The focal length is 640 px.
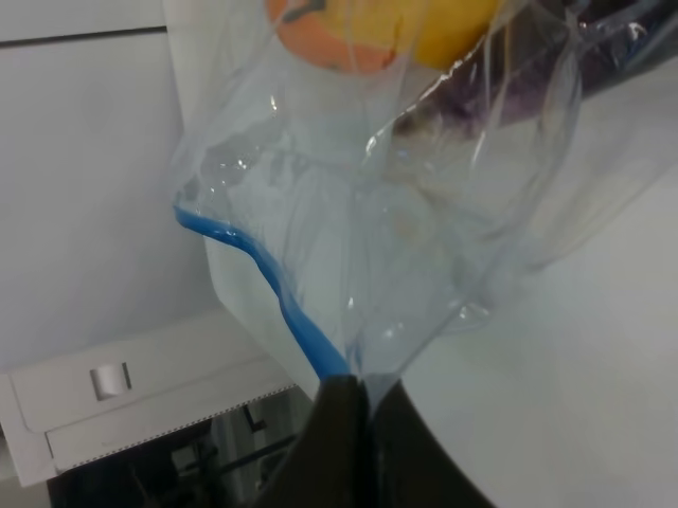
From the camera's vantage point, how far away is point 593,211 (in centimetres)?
24.0

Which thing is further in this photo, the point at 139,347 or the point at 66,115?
the point at 139,347

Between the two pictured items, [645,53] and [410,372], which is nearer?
[645,53]

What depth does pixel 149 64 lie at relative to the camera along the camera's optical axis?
27.35 inches

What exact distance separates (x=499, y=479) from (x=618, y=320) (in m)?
0.13

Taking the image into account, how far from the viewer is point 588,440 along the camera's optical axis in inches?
10.79

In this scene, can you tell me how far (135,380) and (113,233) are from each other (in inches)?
20.88

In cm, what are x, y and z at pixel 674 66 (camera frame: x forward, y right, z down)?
(20.1, 10.5, -6.0)

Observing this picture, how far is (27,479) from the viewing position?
1.16 m

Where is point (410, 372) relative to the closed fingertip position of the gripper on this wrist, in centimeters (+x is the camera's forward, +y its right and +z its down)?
(27.3, 4.1, 3.9)

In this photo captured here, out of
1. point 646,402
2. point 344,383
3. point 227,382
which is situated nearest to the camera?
point 344,383

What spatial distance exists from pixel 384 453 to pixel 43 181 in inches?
27.06

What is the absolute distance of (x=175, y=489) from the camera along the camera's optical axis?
2.54m

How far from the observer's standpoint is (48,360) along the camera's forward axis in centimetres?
77.2

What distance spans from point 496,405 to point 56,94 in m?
0.55

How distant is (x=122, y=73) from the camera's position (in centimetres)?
68.4

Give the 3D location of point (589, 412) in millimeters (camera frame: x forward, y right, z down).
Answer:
(269, 106, 64)

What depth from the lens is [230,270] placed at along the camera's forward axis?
67.9 centimetres

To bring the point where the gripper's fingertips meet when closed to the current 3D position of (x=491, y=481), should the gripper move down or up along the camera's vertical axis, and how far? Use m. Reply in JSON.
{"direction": "down", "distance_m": 0.089}

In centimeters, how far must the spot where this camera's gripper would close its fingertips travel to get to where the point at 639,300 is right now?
15.6

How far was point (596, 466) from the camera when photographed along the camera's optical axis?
273 mm

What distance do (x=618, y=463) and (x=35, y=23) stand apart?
0.63 m

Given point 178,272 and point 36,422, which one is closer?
point 178,272

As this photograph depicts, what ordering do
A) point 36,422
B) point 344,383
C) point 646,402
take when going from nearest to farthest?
point 344,383 < point 646,402 < point 36,422

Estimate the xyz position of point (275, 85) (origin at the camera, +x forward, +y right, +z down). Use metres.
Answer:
(0.456, -0.043, -0.123)

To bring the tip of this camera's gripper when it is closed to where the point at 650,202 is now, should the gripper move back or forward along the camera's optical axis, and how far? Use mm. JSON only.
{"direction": "forward", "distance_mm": 100}

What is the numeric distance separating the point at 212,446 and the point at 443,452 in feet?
9.86
